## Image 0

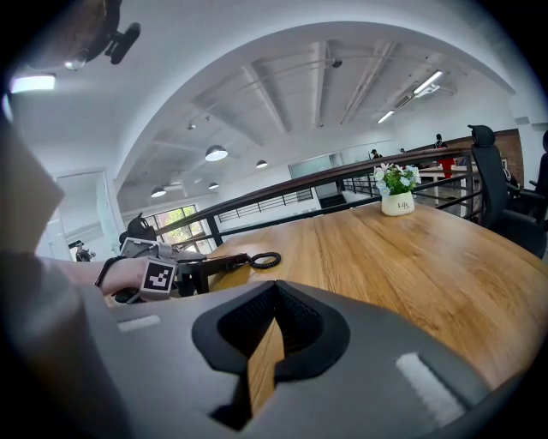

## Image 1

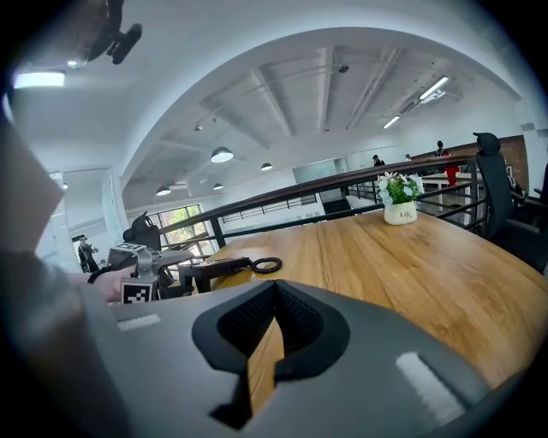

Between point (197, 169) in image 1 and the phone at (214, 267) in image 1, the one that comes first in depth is the phone at (214, 267) in image 1.
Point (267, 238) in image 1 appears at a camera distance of 0.68 m.
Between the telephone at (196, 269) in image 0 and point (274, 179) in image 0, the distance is 5.78 m.
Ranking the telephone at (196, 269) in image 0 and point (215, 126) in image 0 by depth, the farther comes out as point (215, 126) in image 0.
